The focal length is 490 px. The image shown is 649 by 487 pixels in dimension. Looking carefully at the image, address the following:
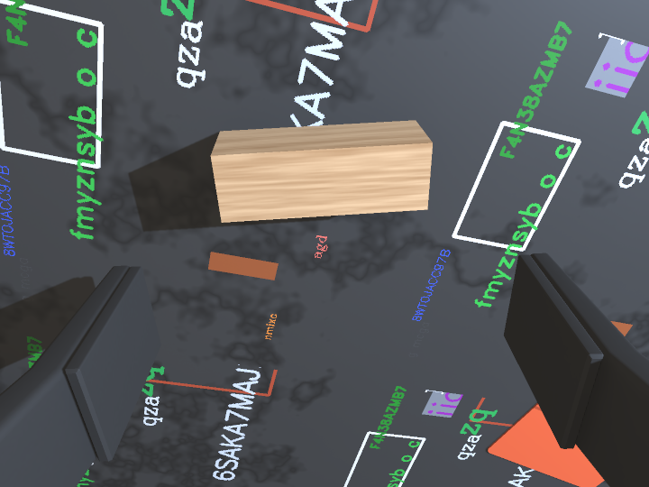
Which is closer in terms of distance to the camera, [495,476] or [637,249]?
[637,249]

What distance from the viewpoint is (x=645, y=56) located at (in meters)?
0.172

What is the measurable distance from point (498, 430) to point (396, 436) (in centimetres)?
5.7

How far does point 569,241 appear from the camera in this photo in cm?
20.9

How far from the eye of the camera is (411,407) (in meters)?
0.256

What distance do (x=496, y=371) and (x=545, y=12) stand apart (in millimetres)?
164

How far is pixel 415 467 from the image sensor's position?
282 millimetres

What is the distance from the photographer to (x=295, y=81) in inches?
6.64

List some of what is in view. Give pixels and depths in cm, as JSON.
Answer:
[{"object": "block", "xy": [322, 170], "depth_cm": 15.9}, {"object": "card", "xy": [543, 451], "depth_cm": 28.1}]

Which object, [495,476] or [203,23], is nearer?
[203,23]

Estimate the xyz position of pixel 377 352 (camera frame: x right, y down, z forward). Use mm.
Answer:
(25, 52, 235)

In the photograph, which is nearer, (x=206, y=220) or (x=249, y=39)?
(x=249, y=39)

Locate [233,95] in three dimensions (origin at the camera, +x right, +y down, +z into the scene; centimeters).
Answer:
(-3.2, -5.1, 17.0)

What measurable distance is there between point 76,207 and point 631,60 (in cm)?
20.9

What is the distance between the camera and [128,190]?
18.5 cm

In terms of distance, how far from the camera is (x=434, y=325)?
9.00 inches

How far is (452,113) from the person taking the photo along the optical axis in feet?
0.583

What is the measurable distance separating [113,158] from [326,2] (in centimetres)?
9.3
